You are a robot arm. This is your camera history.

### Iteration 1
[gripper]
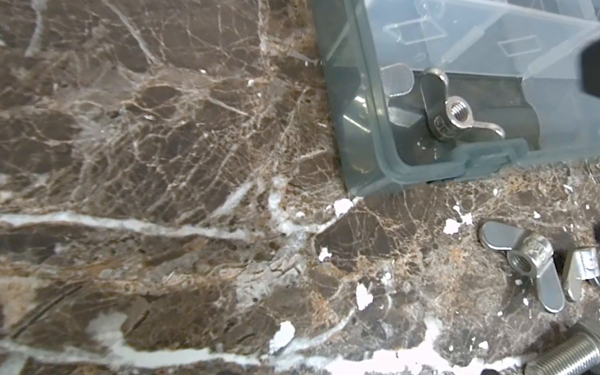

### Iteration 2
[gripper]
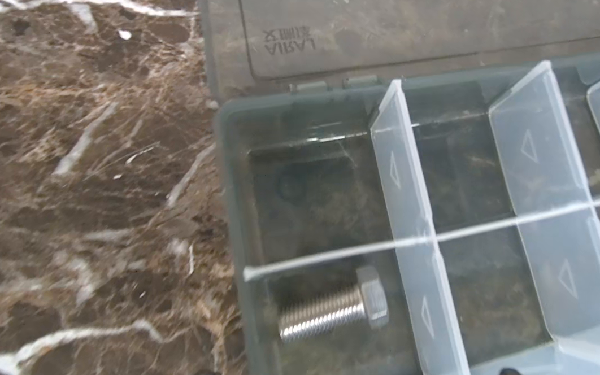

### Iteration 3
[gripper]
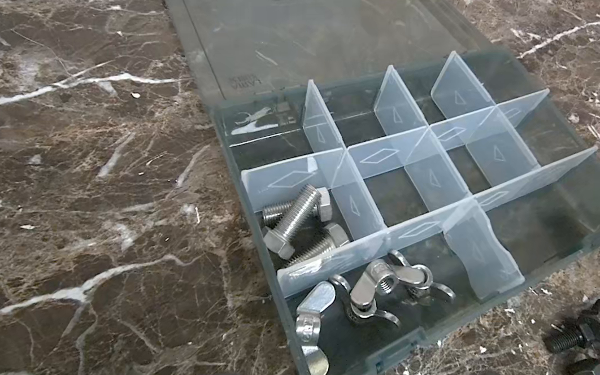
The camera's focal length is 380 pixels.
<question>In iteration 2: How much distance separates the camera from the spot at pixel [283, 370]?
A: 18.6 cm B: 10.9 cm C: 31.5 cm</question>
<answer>A</answer>
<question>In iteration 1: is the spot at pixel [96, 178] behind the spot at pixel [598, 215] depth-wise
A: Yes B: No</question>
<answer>B</answer>
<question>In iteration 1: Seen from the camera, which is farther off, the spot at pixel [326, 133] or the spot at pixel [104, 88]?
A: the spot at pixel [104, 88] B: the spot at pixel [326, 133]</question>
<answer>B</answer>
